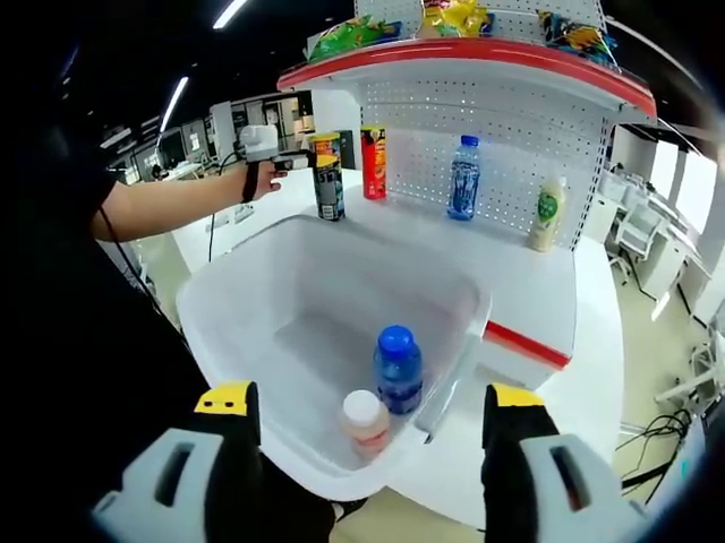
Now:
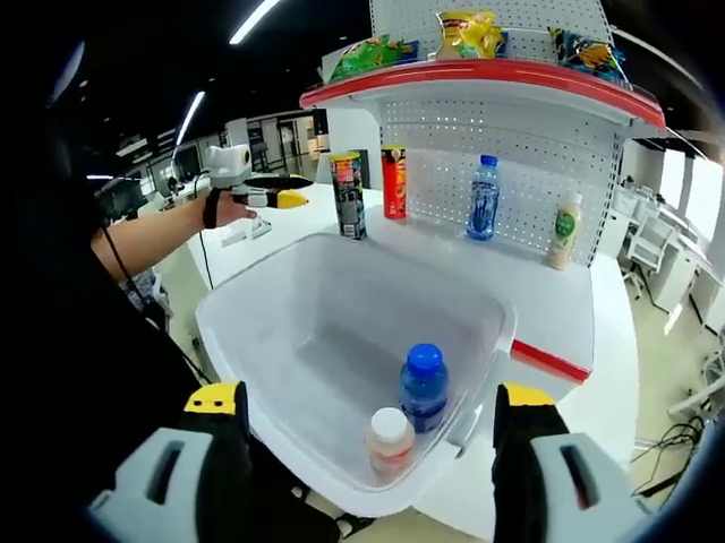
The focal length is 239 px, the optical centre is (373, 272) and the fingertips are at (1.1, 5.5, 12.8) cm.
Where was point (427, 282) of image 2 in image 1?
[402, 263]
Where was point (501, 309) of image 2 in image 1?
[476, 291]
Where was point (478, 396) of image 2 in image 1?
[450, 378]
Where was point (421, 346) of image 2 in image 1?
[392, 328]
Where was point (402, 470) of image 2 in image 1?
[378, 452]
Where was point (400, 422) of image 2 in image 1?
[372, 405]
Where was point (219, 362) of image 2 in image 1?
[197, 347]
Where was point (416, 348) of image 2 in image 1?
[387, 331]
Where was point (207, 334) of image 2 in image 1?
[187, 319]
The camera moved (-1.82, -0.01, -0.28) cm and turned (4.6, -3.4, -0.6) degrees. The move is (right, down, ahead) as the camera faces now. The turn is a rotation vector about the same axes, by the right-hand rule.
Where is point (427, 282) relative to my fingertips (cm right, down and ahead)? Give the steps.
Same point in image 1: (402, 263)
Lens distortion: too large to triangulate
Estimated depth ~ 35.6 cm
Right of the camera ~ 8.3 cm
Down from the camera ~ 1.5 cm
Offset = (right, down, depth) - fingertips = (8.3, 1.5, 35.6) - (1.1, 5.5, 12.8) = (7.2, -4.0, 22.8) cm
If I closed now, would that point be between the fingertips? no
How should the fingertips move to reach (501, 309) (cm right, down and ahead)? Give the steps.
Same point in image 1: (476, 291)
Lens distortion: too large to triangulate
Estimated depth ~ 26.9 cm
Right of the camera ~ 16.2 cm
Down from the camera ~ 4.7 cm
Offset = (right, down, depth) - fingertips = (16.2, 4.7, 26.9) - (1.1, 5.5, 12.8) = (15.1, -0.8, 14.1) cm
If I closed now, would that point be between the fingertips? no
